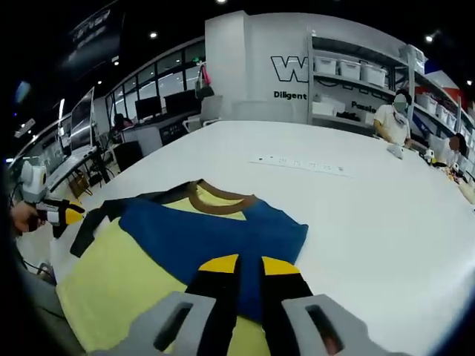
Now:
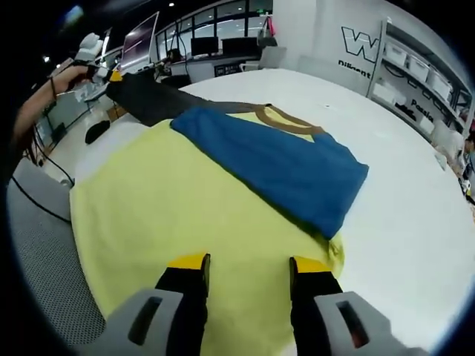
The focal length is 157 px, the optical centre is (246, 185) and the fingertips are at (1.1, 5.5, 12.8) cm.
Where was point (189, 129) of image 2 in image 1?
[133, 228]
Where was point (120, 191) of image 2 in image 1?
[95, 295]
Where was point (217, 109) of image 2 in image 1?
[154, 201]
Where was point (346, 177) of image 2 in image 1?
[281, 251]
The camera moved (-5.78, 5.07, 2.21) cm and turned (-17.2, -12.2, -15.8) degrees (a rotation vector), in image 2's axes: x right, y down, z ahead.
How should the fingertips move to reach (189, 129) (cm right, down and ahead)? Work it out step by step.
Same point in image 1: (133, 228)
Lens distortion: too large to triangulate
Depth ≈ 23.3 cm
Right of the camera ≈ -9.4 cm
Down from the camera ≈ -9.3 cm
Offset = (right, down, depth) − fingertips = (-9.4, -9.3, 23.3) − (1.1, 5.5, 12.8) = (-10.5, -14.8, 10.5) cm
Between the fingers? no
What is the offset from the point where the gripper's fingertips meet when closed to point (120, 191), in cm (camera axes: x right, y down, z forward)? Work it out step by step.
Same point in image 1: (95, 295)
Lens distortion: too large to triangulate
Depth ≈ 15.7 cm
Right of the camera ≈ -16.6 cm
Down from the camera ≈ 0.8 cm
Offset = (right, down, depth) − fingertips = (-16.6, 0.8, 15.7) − (1.1, 5.5, 12.8) = (-17.7, -4.7, 2.9) cm
Between the fingers? no
